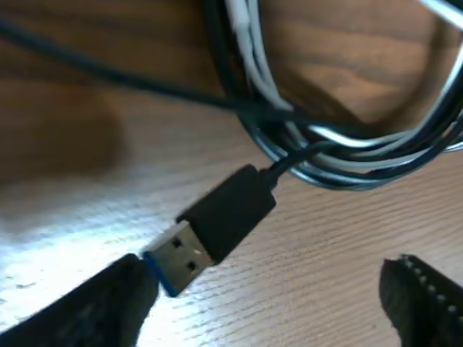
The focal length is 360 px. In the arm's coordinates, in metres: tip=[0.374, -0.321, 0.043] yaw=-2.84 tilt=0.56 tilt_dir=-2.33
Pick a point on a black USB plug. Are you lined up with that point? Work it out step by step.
Black USB plug: at (194, 246)
Spot straight below the gripper: (206, 213)
Offset right in the picture ≈ -0.020 m
Offset up in the picture ≈ 0.011 m (measured in the arm's xy plane; from this camera angle, the point appears below the landing spot)
Picture right, in the arm's axes = (cos(yaw), sin(yaw)) = (cos(-2.84), sin(-2.84)) = (-0.955, -0.297)
Picture up, in the arm's axes = (-sin(yaw), cos(yaw)) = (0.297, -0.955)
Move = offset right · picture right + offset up · picture up = -0.020 · (-0.955, -0.297) + 0.011 · (0.297, -0.955) = (0.022, -0.005) m
Goal = tip + move = (0.374, -0.321) + (0.022, -0.005) = (0.396, -0.326) m
Distance to move = √(0.022² + (-0.005)²) = 0.023 m
Lined up (within 0.02 m)? 0.023 ≥ 0.02, so no
